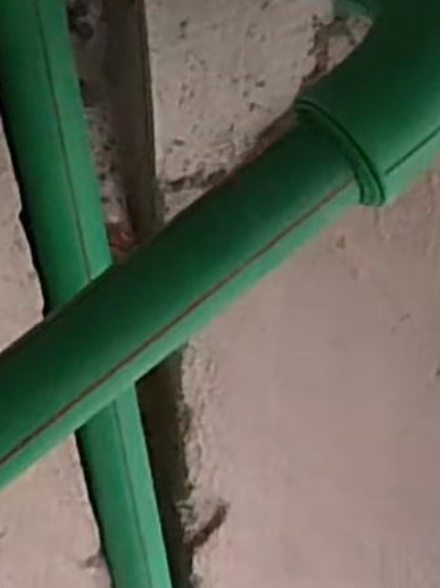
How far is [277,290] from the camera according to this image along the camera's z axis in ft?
1.147

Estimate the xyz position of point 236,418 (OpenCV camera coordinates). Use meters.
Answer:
(0.007, 0.051, 0.372)

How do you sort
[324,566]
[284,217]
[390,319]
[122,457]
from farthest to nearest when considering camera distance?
[324,566], [390,319], [122,457], [284,217]

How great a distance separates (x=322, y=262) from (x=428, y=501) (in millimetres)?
179

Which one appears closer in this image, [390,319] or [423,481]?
[390,319]

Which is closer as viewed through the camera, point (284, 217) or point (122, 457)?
point (284, 217)

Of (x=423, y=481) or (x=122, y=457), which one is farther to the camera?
(x=423, y=481)

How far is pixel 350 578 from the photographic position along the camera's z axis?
0.465 m

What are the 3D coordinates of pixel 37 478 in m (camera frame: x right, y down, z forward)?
(-0.068, 0.068, 0.337)

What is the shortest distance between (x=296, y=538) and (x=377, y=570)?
66 millimetres

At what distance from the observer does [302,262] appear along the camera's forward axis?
1.150ft

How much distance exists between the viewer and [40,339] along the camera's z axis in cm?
20.9

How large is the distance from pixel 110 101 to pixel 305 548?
0.788ft

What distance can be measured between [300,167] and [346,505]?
0.861 ft

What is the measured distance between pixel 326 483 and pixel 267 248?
9.26 inches

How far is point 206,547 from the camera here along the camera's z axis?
0.404 m

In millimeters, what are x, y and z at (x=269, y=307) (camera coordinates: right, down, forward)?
(20, 5, 350)

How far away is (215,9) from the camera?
11.52 inches

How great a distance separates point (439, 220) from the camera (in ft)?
1.224

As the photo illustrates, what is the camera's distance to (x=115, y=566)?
379 mm

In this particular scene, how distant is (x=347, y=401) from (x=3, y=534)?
0.156 metres

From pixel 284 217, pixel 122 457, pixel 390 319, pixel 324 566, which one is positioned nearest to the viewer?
pixel 284 217

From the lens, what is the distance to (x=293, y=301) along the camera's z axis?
13.96 inches
